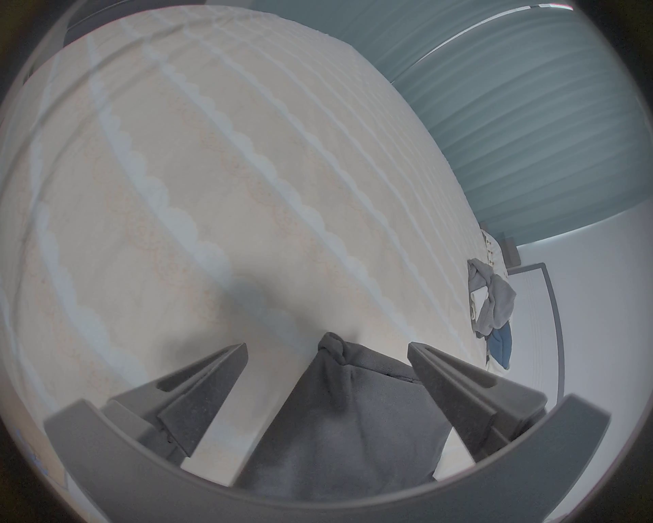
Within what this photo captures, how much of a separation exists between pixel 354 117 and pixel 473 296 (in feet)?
1.63

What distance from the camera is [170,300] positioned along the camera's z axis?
74 millimetres

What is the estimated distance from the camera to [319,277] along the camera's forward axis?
0.13 m

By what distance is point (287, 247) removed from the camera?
0.12 metres

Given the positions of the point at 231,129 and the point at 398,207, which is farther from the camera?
the point at 398,207

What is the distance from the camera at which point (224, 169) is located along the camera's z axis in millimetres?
106

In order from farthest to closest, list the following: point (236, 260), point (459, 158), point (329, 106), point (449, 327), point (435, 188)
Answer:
point (459, 158) > point (435, 188) > point (449, 327) > point (329, 106) > point (236, 260)

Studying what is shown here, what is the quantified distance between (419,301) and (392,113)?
519mm

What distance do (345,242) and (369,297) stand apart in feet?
0.18

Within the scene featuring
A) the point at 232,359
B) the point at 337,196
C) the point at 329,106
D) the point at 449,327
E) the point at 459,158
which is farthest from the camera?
the point at 459,158

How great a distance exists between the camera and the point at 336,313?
135mm

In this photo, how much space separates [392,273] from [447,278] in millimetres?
201

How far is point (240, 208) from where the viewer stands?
109mm

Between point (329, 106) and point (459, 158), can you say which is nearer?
point (329, 106)

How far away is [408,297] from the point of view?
20.0 centimetres

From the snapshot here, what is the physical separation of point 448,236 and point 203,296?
0.47 meters

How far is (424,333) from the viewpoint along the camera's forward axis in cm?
21.0

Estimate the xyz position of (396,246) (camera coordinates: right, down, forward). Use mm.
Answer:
(86, -19, 206)

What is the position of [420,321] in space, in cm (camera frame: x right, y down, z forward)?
(12.4, 7.9, 20.7)

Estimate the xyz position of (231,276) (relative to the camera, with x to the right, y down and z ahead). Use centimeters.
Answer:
(-5.6, 0.9, 9.7)

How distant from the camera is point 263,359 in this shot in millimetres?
96

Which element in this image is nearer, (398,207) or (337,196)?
(337,196)

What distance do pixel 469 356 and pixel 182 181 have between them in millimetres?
606
